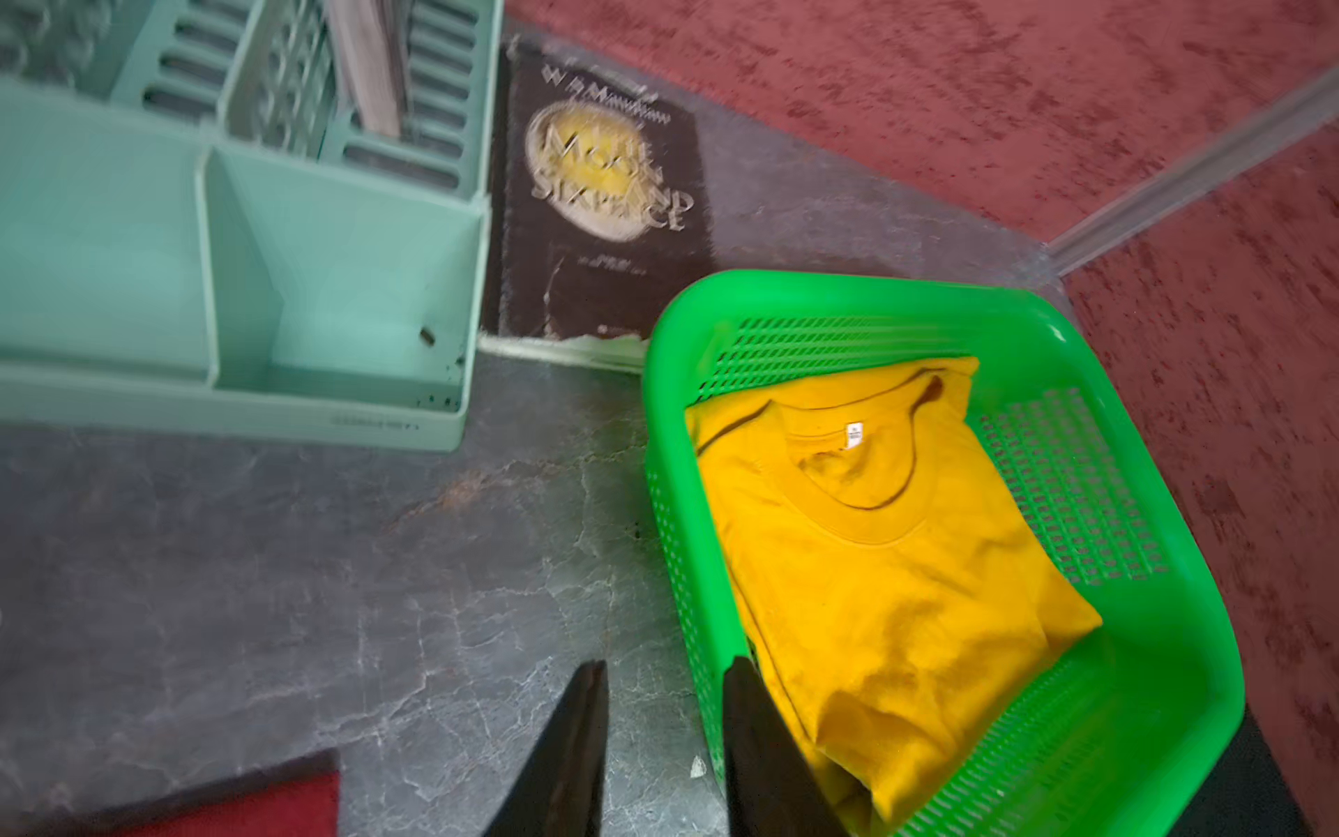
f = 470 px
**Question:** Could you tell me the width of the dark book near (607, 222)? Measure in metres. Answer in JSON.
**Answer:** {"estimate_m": 0.142}

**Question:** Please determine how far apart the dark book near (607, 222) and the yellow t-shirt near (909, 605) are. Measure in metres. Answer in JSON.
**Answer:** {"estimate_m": 0.298}

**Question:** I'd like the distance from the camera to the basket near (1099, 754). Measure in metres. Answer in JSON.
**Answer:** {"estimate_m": 0.240}

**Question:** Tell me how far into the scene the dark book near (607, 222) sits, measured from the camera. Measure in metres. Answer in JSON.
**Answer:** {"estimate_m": 0.303}

